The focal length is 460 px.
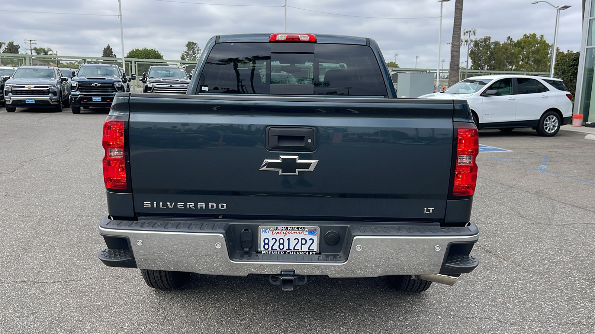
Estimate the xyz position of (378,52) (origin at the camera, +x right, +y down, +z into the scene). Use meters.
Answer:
(0.74, -1.04, 4.23)

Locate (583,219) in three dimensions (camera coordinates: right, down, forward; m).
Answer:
(3.55, 0.65, 5.76)

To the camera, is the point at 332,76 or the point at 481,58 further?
the point at 481,58

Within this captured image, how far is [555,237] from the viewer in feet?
16.6

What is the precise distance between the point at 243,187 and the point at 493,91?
12.0 metres

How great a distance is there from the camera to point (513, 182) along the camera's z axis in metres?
7.89

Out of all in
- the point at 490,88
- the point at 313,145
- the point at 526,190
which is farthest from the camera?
the point at 490,88

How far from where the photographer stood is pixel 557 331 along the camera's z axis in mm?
3119

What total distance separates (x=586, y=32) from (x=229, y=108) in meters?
19.0

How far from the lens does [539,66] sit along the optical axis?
213 ft

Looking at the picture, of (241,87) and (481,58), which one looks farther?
(481,58)

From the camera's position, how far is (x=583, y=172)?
28.8ft

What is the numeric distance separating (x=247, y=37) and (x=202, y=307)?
239cm

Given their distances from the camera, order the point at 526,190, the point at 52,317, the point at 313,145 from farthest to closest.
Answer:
the point at 526,190
the point at 52,317
the point at 313,145

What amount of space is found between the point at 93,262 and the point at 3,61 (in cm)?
3816

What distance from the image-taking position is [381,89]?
414cm

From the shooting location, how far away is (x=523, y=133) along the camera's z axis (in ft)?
49.5

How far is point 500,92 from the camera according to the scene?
1341 centimetres

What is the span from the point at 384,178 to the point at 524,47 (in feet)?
238

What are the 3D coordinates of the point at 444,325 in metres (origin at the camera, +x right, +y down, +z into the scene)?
(1.02, 1.09, 3.20)

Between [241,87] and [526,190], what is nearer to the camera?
[241,87]

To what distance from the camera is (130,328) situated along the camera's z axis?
3092mm

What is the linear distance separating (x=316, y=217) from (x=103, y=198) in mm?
4458
